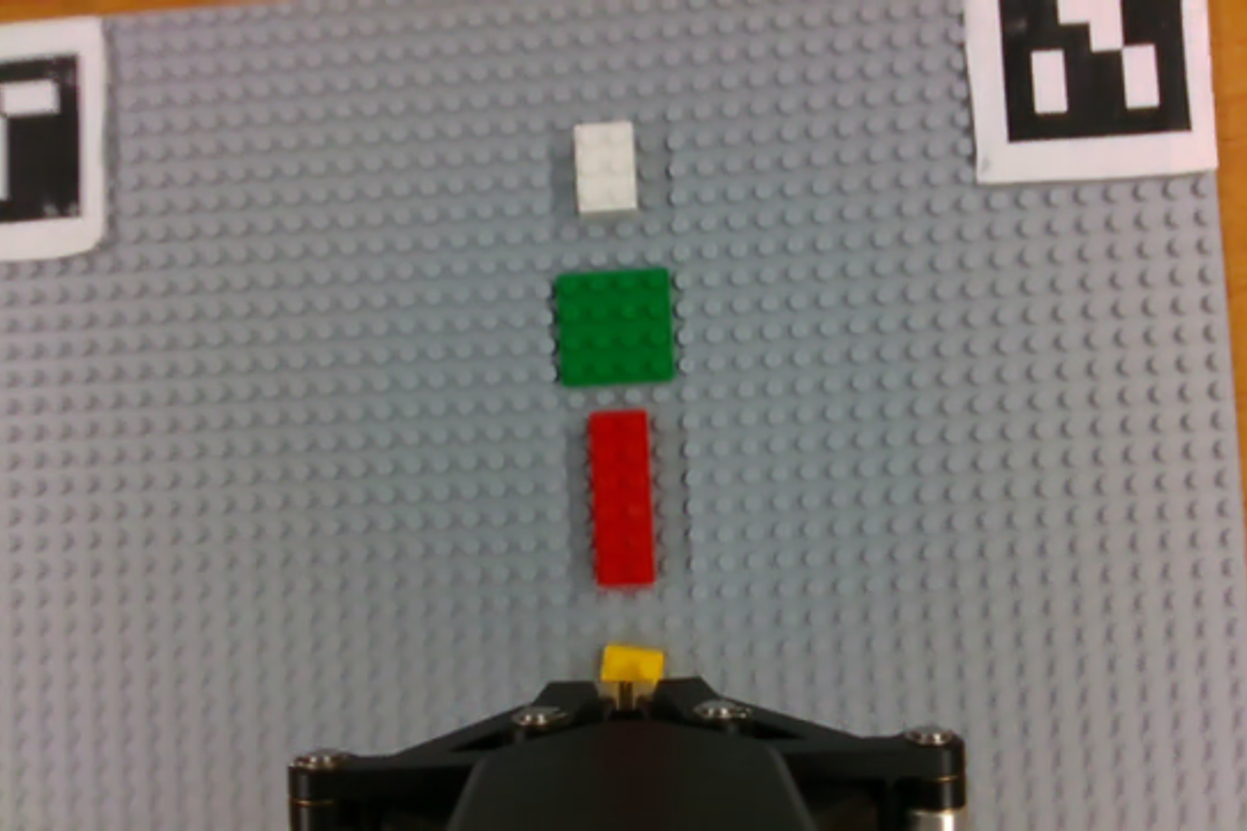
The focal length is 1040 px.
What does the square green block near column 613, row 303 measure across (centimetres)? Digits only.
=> 3.2
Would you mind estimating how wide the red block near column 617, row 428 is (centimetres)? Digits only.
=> 1.5
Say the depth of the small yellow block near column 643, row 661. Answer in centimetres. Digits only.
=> 28.3
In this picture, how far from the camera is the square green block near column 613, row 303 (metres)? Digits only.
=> 0.290
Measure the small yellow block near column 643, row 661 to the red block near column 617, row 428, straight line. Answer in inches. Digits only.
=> 2.5
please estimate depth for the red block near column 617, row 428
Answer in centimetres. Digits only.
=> 28.4
